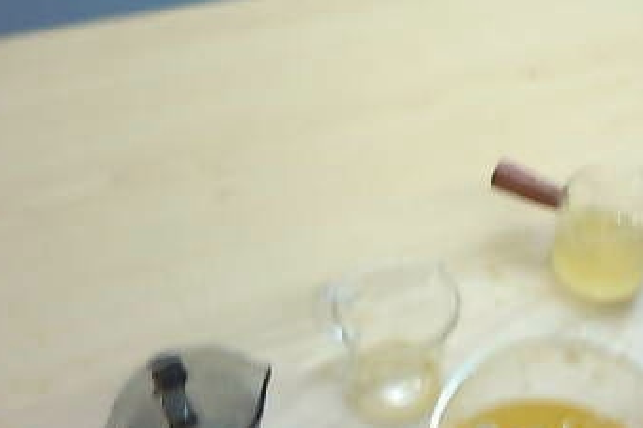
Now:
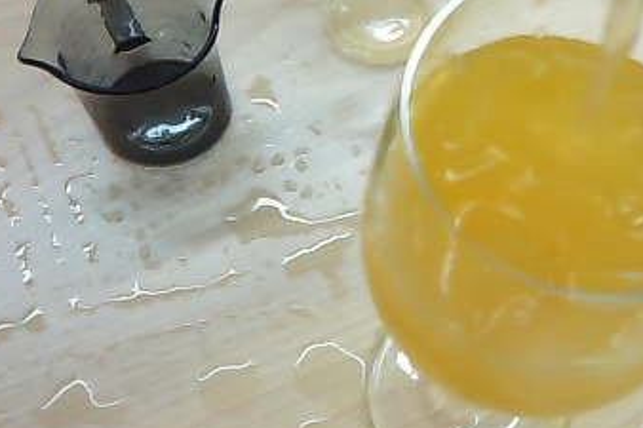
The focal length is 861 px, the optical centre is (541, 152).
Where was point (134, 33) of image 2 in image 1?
[186, 416]
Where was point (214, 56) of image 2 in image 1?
out of view
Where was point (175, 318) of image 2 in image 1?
out of view
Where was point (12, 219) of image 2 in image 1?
out of view
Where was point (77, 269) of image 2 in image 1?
out of view
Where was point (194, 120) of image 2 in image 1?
out of view
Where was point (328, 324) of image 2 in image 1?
out of view
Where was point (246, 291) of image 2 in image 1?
out of view
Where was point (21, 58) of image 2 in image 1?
out of view
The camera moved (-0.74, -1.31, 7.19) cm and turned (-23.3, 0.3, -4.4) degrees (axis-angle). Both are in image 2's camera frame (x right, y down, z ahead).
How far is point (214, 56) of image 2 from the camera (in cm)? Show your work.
Same point in image 1: out of view, so can't triangulate
Estimated depth ≈ 30.9 cm
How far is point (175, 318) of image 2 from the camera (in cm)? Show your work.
Same point in image 1: out of view, so can't triangulate
Estimated depth ≈ 31.1 cm
